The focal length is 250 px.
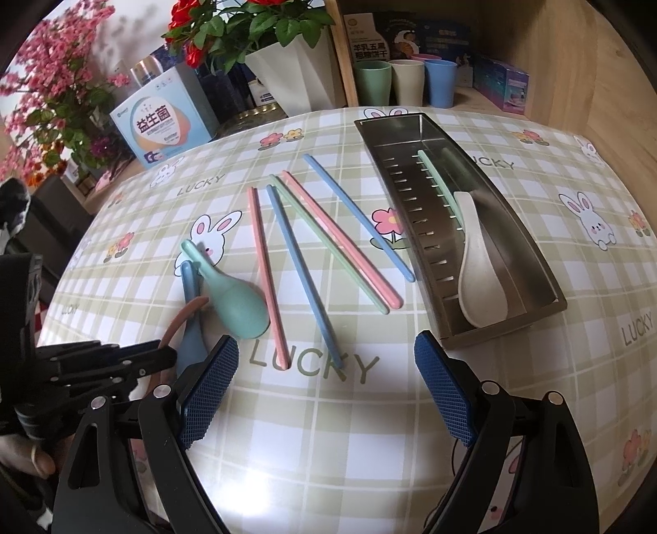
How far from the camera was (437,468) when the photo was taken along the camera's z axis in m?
0.110

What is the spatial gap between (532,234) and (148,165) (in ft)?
2.866

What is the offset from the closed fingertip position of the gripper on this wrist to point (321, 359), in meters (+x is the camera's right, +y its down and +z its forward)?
(-0.003, 0.023, 0.039)

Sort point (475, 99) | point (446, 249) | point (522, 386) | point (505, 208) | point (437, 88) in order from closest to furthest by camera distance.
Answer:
point (522, 386)
point (505, 208)
point (446, 249)
point (437, 88)
point (475, 99)

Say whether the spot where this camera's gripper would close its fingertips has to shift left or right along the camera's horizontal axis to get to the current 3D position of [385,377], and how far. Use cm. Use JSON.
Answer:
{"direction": "right", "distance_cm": 3.9}

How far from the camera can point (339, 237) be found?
218 mm

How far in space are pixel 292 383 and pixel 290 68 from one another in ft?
1.482

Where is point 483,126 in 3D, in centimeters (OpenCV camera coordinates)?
(26.2, -24.1, 30.5)

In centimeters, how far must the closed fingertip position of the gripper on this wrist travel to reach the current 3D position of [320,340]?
4.8

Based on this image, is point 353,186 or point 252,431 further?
point 353,186

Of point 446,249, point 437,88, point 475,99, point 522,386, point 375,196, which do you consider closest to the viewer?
point 522,386

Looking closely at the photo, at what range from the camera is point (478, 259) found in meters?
0.159

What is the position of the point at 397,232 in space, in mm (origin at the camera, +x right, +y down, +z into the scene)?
(64, -35, 215)

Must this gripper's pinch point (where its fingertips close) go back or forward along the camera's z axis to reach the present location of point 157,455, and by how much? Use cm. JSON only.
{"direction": "back", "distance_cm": 8.9}

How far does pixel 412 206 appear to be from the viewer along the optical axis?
0.752 feet

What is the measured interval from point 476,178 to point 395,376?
181mm

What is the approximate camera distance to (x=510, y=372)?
5.10 inches

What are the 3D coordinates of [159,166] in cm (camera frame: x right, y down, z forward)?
(-40.1, -26.0, 48.3)

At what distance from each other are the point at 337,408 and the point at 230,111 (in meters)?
0.744

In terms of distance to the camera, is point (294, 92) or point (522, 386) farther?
point (294, 92)

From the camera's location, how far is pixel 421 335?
0.350 feet

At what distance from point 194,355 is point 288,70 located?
438 millimetres

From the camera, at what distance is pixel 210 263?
0.798 ft

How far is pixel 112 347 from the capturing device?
0.482 feet

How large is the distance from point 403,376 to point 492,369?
0.064m

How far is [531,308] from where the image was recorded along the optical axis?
0.141 meters
